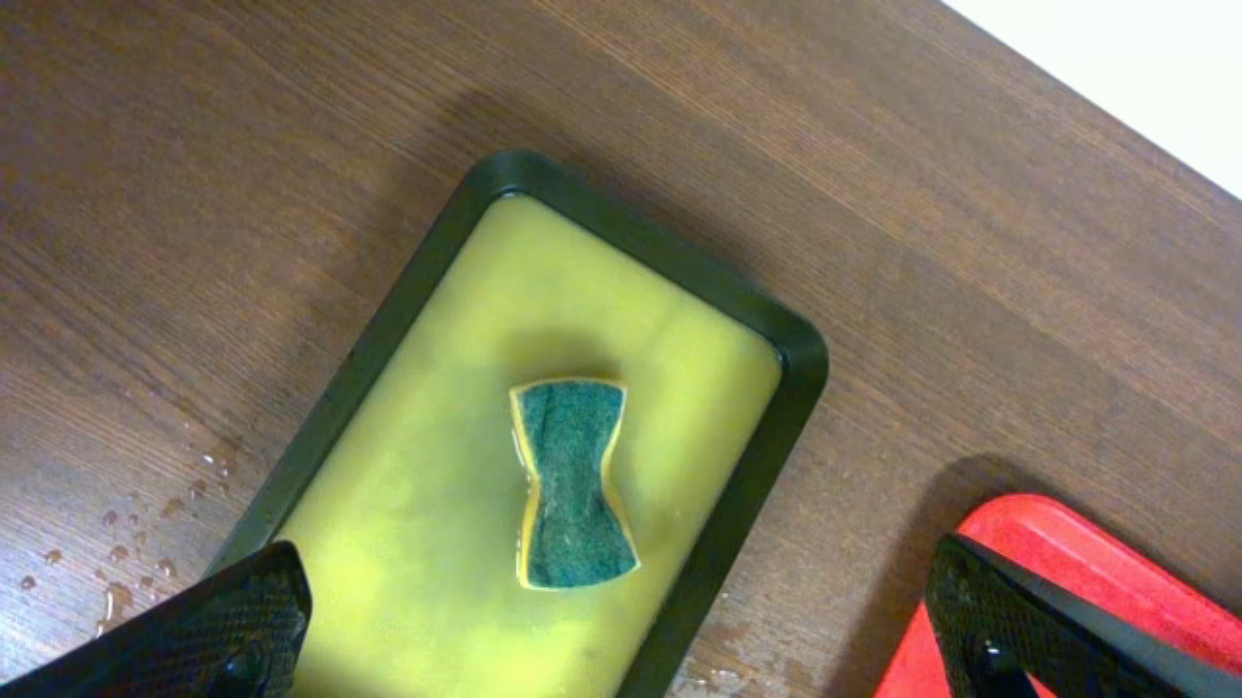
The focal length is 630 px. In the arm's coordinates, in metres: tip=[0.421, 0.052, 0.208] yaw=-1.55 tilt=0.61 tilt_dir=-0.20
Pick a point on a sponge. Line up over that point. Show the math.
Sponge: at (575, 553)
Where the gripper would land: (555, 483)
Error right in the image: about 0.009 m
Error up in the image: about -0.030 m
Image right, in the arm's axes = (cos(yaw), sin(yaw)) = (cos(-1.55), sin(-1.55)) = (0.021, -1.000)
Image up, in the arm's axes = (-sin(yaw), cos(yaw)) = (1.000, 0.021)
Move = error right * image right + error up * image up = 0.009 * (0.021, -1.000) + (-0.030) * (1.000, 0.021) = (-0.030, -0.010) m
Target = tip + move = (0.421, 0.052) + (-0.030, -0.010) = (0.391, 0.042) m
Length of the move = sqrt((-0.030)^2 + (-0.010)^2) = 0.032 m
Lined up before the move (within 0.02 m)? 0.032 >= 0.02, so no
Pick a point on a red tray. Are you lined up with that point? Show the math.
Red tray: at (1019, 524)
Where the gripper would land: (555, 483)
Error right in the image: about 0.254 m
Error up in the image: about -0.025 m
Image right, in the arm's axes = (cos(yaw), sin(yaw)) = (cos(-1.55), sin(-1.55)) = (0.021, -1.000)
Image up, in the arm's axes = (-sin(yaw), cos(yaw)) = (1.000, 0.021)
Move = error right * image right + error up * image up = 0.254 * (0.021, -1.000) + (-0.025) * (1.000, 0.021) = (-0.020, -0.255) m
Target = tip + move = (0.421, 0.052) + (-0.020, -0.255) = (0.401, -0.203) m
Length of the move = sqrt((-0.020)^2 + (-0.255)^2) = 0.256 m
Lined up (within 0.02 m)? 0.256 >= 0.02, so no
